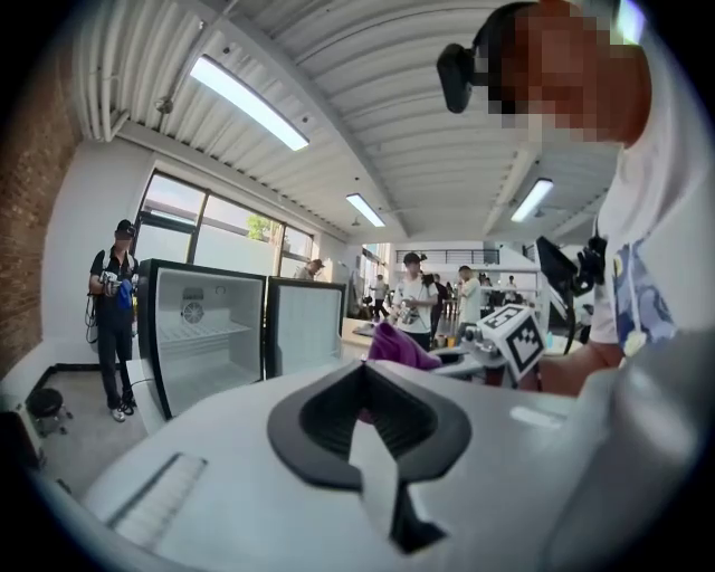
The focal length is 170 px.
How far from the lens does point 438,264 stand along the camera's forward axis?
3538mm

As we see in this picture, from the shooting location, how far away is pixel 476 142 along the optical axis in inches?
49.45

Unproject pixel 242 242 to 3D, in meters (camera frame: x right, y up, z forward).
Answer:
(-2.028, 0.626, 2.556)

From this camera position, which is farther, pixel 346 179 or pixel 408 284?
pixel 346 179

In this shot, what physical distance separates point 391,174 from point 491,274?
3.011 meters

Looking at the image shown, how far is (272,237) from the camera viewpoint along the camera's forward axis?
312.3cm

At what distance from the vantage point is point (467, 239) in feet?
10.437

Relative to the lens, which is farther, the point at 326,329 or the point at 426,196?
the point at 426,196

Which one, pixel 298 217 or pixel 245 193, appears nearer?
pixel 245 193

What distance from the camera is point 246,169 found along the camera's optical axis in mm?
1914

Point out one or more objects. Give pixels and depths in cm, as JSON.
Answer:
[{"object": "fridge", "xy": [207, 336], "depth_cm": 39.4}]

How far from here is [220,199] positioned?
2094 mm

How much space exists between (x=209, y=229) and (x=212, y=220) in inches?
6.19

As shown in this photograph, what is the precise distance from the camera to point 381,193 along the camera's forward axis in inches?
88.69

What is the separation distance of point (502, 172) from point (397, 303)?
2.181 metres

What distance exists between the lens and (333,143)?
5.174 ft

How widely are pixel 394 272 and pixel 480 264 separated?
194.9cm

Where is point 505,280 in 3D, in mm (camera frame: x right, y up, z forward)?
(3230, -48, 3028)
